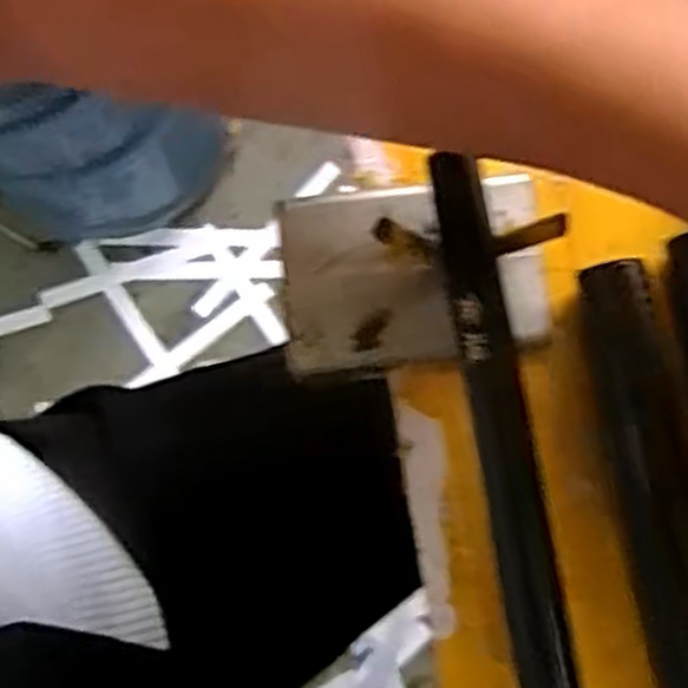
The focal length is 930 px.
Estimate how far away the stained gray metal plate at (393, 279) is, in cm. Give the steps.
Endpoints: (281, 270), (555, 239)
True span ~ 8.7 cm
Span in pixels = sqrt((555 - 281)**2 + (270 - 239)**2) = 276 px
Distance = focal length * true span / span in pixels = 930 * 8.7 / 276 = 29.3 cm
